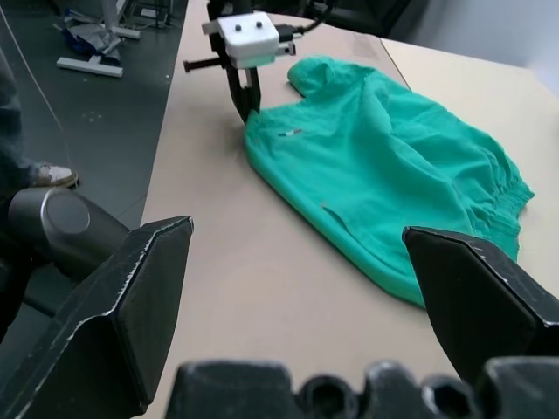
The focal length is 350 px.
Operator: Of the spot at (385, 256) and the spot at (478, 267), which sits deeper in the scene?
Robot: The spot at (385, 256).
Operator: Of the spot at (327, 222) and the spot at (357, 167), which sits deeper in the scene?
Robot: The spot at (357, 167).
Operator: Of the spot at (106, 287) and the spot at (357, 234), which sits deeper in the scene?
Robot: The spot at (357, 234).
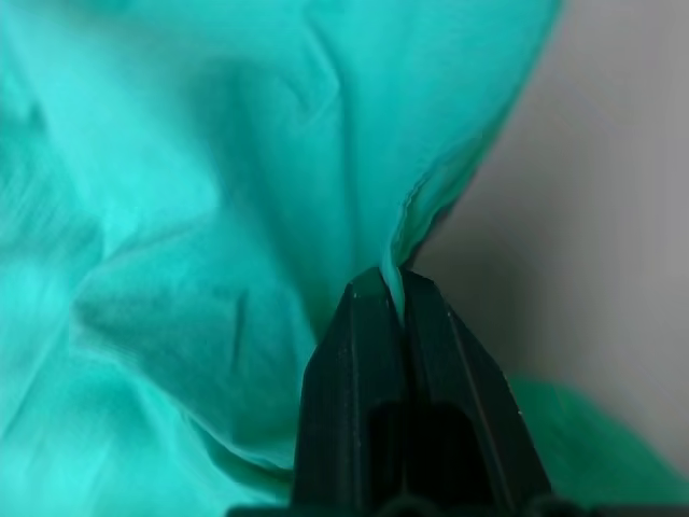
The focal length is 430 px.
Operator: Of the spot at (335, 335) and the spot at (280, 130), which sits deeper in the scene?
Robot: The spot at (280, 130).
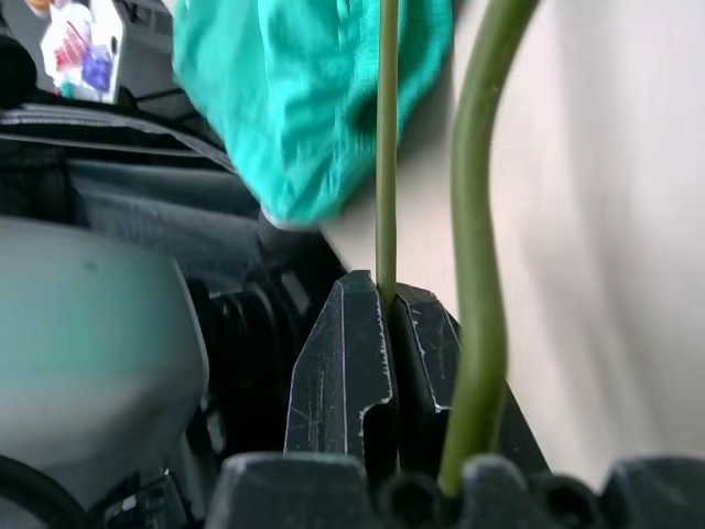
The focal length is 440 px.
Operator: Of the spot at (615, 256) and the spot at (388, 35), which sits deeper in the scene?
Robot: The spot at (615, 256).
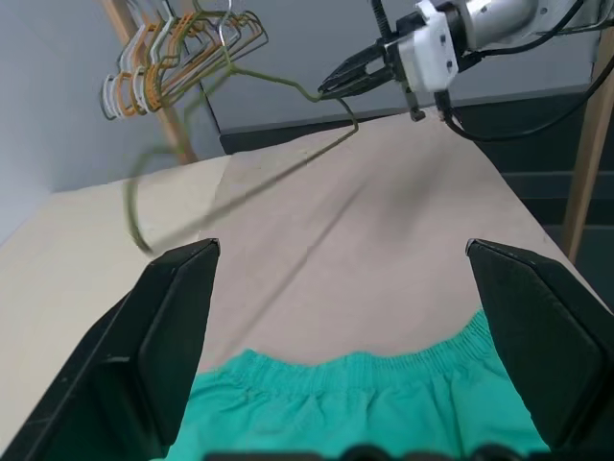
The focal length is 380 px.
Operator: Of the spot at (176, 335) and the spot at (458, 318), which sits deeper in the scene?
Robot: The spot at (458, 318).
